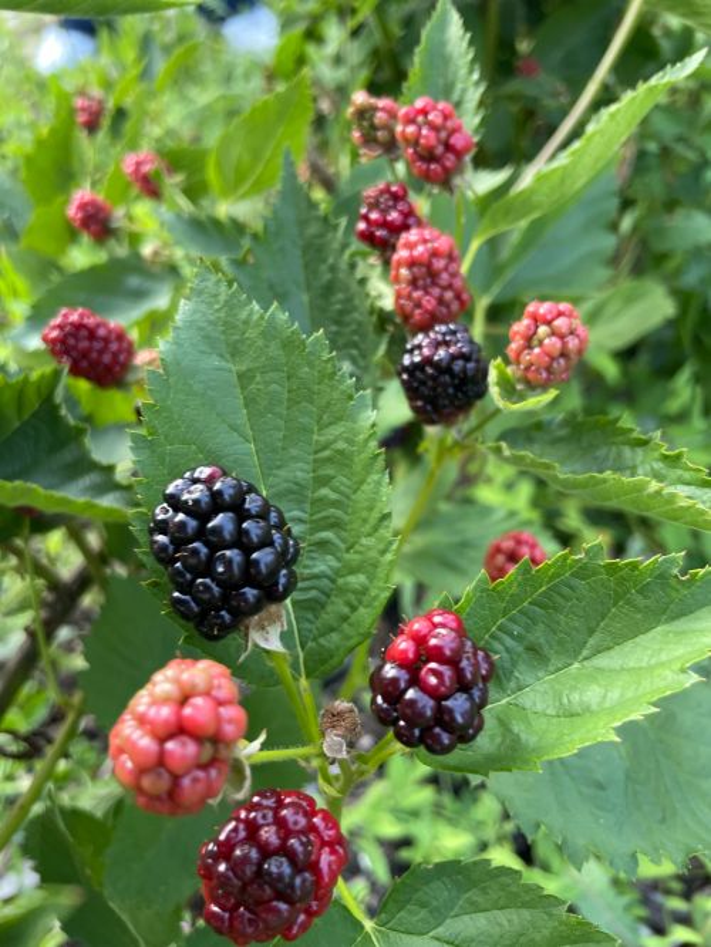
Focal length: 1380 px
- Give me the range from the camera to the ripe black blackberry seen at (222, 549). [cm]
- The range from the camera to the ripe black blackberry seen at (222, 549) is 19.3 centimetres.
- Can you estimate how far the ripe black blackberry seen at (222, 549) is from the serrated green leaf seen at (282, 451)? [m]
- Measured in 3D, the distance from the serrated green leaf seen at (282, 451) to the ripe black blackberry seen at (222, 549) is 0.029 metres.
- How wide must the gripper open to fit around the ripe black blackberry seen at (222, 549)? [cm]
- Measured across, the ripe black blackberry seen at (222, 549) comes to 1.8 centimetres.
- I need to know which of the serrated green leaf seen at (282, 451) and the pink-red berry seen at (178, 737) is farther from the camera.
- Measured from the camera, the farther of the serrated green leaf seen at (282, 451) and the pink-red berry seen at (178, 737) is the serrated green leaf.
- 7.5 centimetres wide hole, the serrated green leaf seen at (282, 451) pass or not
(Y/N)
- Y.
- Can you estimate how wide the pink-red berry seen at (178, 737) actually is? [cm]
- The real-world width of the pink-red berry seen at (178, 737) is close to 2.1 centimetres.
